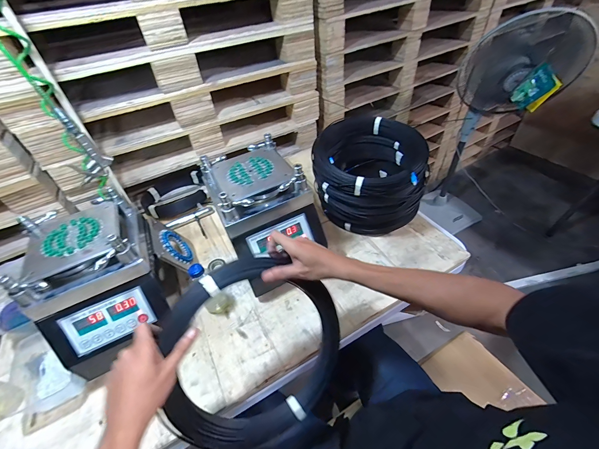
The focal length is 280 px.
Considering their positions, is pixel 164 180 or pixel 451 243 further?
pixel 164 180

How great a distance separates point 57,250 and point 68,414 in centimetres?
36.0

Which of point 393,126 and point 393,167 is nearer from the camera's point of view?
point 393,126

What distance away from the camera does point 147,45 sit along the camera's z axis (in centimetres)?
83.9

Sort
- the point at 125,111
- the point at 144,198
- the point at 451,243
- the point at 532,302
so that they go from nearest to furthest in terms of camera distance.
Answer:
1. the point at 532,302
2. the point at 451,243
3. the point at 125,111
4. the point at 144,198

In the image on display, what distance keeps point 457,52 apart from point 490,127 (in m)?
0.906

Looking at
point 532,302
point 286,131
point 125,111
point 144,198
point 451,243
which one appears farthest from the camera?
point 286,131

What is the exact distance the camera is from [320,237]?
0.698m

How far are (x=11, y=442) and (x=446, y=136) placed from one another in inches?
96.29

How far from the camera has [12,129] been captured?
0.799m

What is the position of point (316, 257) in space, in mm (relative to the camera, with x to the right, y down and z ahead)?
(29, 54, 458)

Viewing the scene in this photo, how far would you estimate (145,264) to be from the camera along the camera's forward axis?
57.4 cm

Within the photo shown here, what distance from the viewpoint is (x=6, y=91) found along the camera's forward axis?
770mm

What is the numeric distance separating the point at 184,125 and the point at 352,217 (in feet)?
2.349

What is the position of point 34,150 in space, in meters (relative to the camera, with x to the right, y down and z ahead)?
(-0.818, -0.229, 0.852)

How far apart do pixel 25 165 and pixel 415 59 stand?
163.0 cm

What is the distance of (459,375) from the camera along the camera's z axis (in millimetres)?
692

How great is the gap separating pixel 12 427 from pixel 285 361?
590mm

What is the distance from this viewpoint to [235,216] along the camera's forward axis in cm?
61.3

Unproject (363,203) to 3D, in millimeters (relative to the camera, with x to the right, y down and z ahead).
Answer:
(168, -54, 728)

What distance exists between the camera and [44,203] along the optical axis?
3.188 ft

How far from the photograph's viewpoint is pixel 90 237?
0.560 metres

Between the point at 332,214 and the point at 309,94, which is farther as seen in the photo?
the point at 309,94
